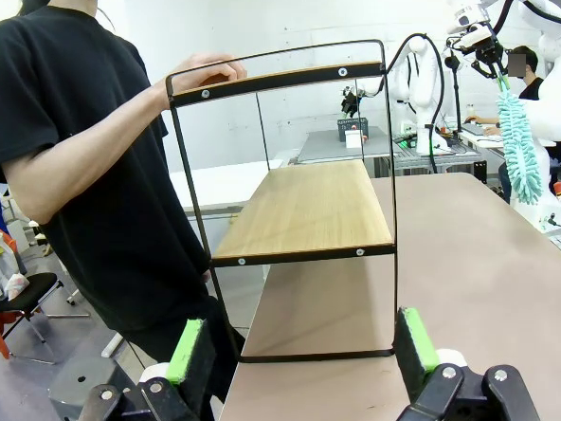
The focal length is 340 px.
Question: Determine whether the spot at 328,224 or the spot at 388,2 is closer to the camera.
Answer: the spot at 328,224

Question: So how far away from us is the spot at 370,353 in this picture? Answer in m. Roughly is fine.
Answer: 0.4 metres

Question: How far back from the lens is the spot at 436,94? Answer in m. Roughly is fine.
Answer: 1.9 metres

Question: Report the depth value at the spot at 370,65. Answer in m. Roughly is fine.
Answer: 0.3 metres

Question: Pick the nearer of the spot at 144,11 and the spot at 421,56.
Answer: the spot at 421,56

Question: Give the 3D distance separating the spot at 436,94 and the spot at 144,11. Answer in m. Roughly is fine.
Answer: 2.0 metres

